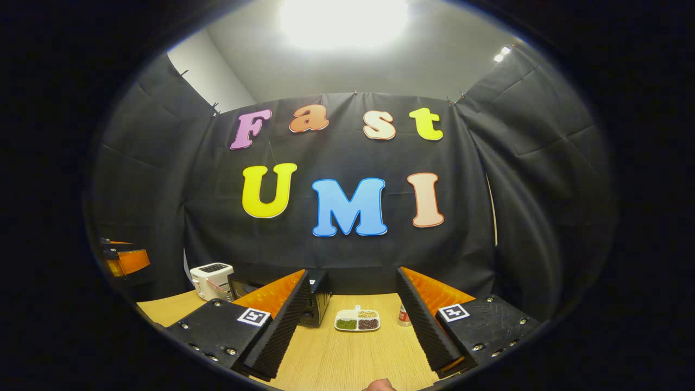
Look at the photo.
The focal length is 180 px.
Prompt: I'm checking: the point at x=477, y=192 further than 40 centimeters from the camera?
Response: yes

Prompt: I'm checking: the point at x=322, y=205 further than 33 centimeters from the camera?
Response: yes

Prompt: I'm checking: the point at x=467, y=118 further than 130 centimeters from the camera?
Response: no

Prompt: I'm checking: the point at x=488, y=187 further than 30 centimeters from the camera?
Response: yes

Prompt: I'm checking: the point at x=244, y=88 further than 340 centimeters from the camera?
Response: no

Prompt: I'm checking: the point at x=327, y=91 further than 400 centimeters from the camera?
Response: no

